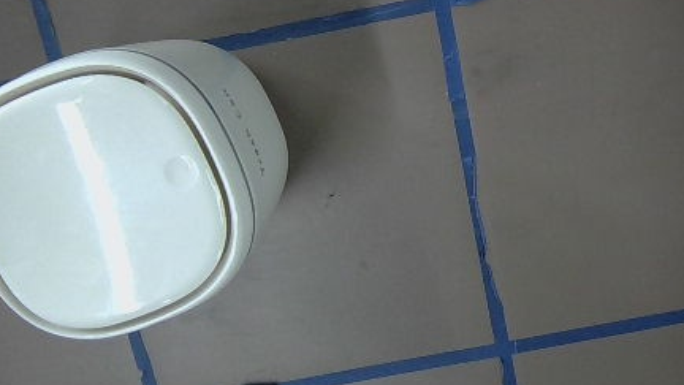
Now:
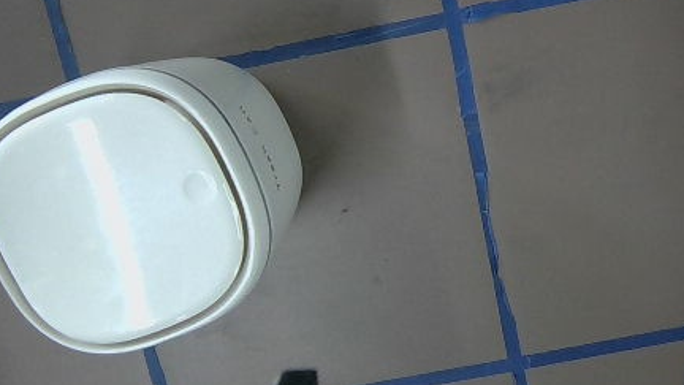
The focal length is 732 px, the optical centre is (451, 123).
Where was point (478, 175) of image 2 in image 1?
[467, 159]
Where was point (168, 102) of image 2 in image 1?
[151, 85]
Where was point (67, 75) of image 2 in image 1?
[48, 56]
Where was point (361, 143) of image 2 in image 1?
[348, 127]
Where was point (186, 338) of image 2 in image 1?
[170, 323]
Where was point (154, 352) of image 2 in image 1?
[139, 337]
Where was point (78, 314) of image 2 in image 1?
[59, 299]
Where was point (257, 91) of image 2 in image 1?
[242, 74]
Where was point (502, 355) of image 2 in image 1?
[489, 340]
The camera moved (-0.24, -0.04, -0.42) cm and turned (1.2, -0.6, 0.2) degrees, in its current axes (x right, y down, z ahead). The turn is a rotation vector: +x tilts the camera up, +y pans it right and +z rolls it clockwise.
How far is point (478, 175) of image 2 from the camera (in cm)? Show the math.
In image 1: (467, 159)
Lens distortion: small
Without the rotation = (467, 159) rotated by (-1.2, 0.6, -0.2) degrees = (475, 174)
Disparity in x = 475 - 478 = -3 px, too small to triangulate
Depth ≈ 48.1 cm
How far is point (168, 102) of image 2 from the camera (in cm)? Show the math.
In image 1: (151, 85)
Lens distortion: small
Without the rotation = (151, 85) rotated by (-1.2, 0.6, -0.2) degrees = (160, 102)
Disparity in x = 160 - 168 = -8 px, too small to triangulate
Depth ≈ 33.4 cm
